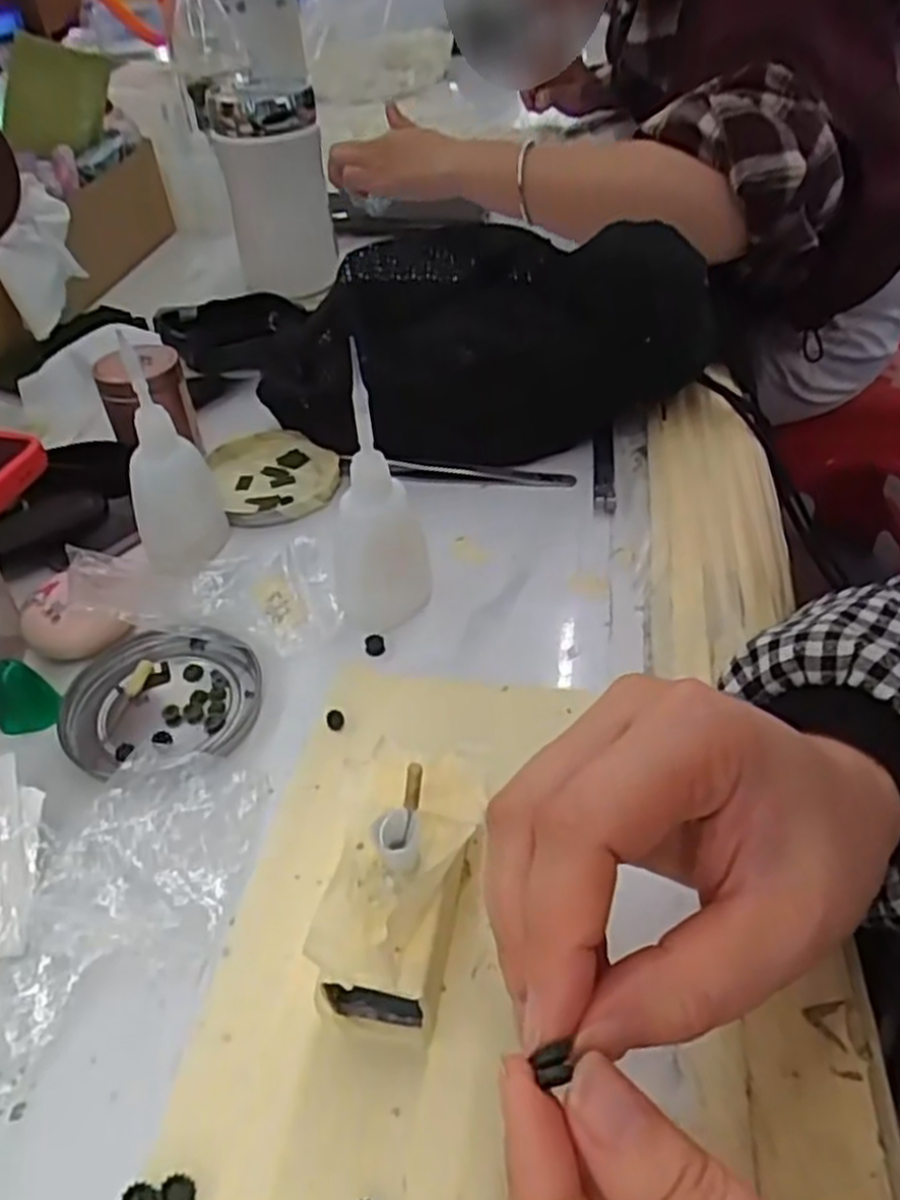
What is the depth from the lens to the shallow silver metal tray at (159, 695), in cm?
33.6
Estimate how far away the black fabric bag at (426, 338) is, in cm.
44.7
